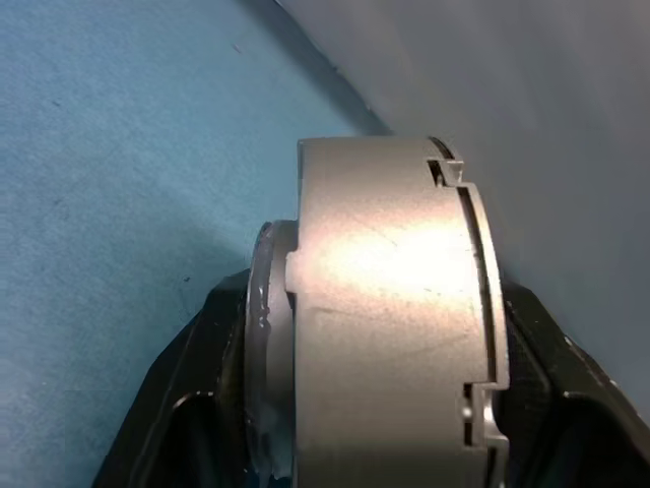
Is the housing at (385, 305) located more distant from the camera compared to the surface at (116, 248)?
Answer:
no
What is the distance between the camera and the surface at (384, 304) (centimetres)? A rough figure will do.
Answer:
6cm
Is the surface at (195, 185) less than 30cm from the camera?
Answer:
yes
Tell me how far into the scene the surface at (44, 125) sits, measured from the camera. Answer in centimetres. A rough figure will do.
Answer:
11cm
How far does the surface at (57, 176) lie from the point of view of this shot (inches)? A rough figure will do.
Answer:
4in
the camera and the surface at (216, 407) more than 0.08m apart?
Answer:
no
